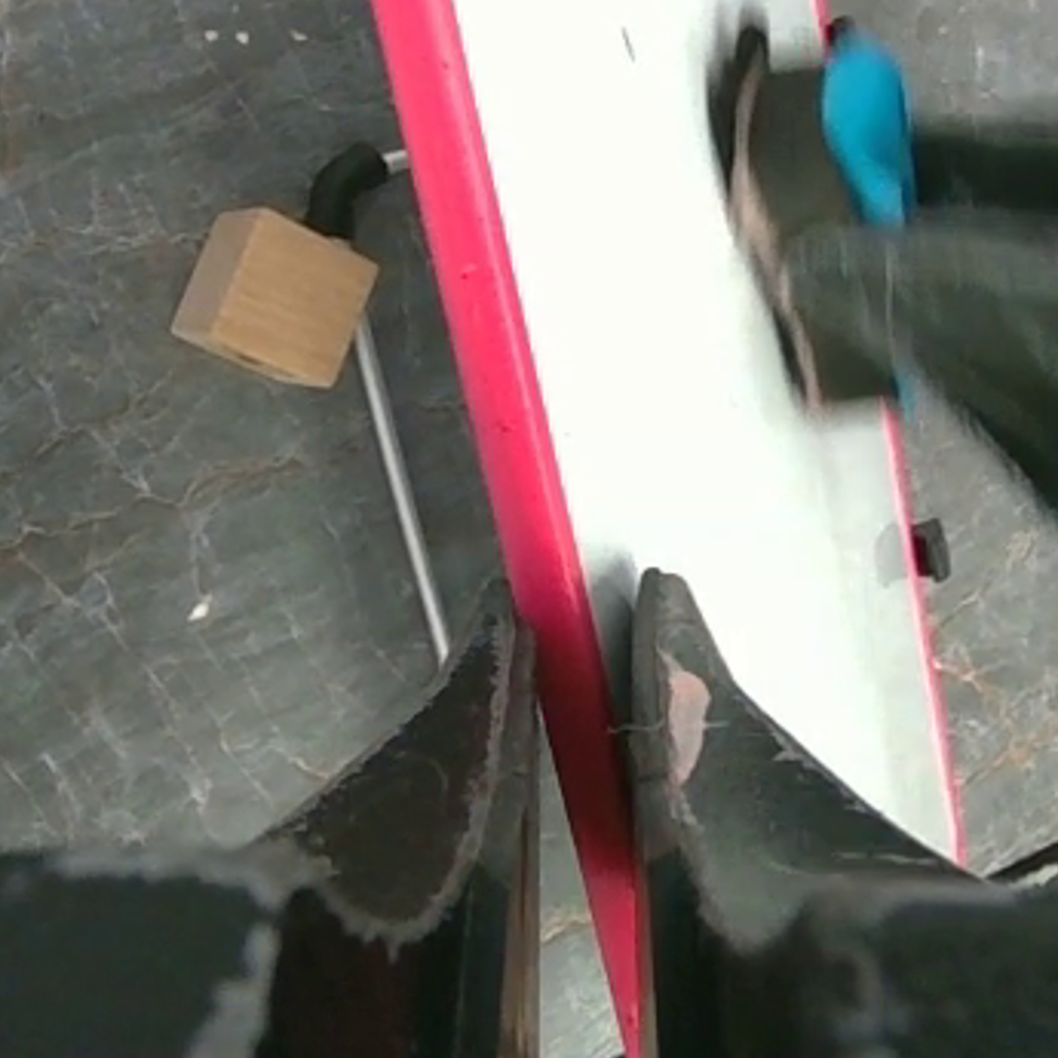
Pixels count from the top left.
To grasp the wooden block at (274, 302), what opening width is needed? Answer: 3.8 centimetres
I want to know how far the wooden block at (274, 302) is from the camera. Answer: 28.2 centimetres
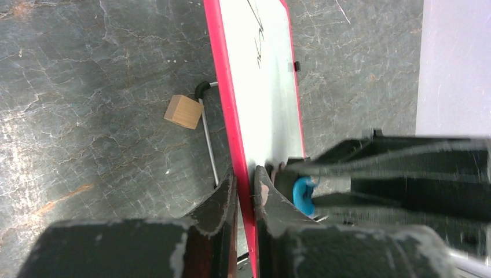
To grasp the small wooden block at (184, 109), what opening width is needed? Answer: 3.7 centimetres
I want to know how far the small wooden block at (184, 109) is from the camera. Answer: 27.5 centimetres
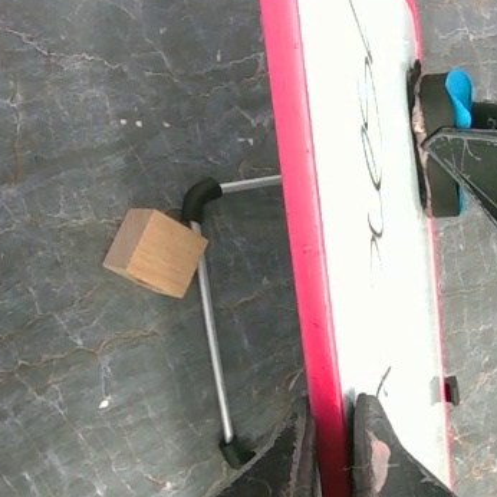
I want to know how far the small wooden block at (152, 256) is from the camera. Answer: 26.9 centimetres
